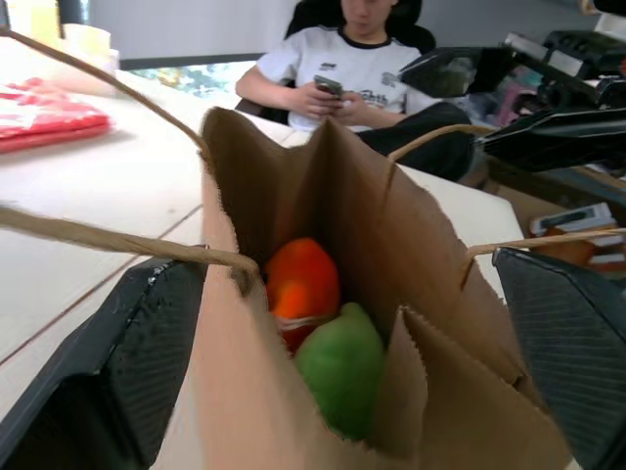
The camera sees the orange toy @ (301, 283) at a depth of 22.9 centimeters.
The camera sees pixel (608, 32) at a depth of 19.3 centimeters.
The camera sees pixel (91, 126) at a depth of 48.7 centimeters.
